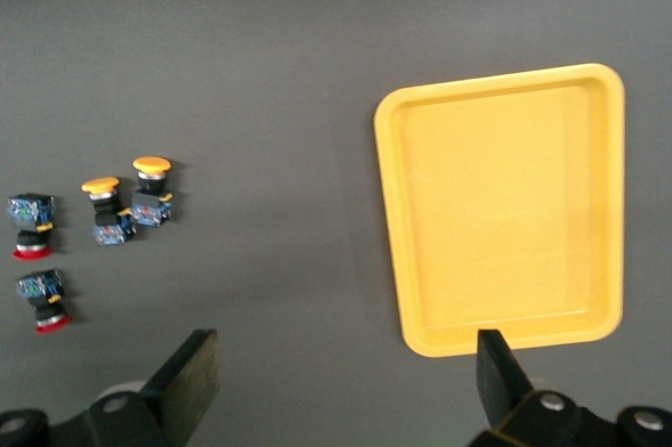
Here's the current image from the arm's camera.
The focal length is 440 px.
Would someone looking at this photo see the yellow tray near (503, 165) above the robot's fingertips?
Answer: Yes.
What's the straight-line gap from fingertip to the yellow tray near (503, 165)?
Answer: 39.9 centimetres.
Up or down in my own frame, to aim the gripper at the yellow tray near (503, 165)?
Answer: Up.
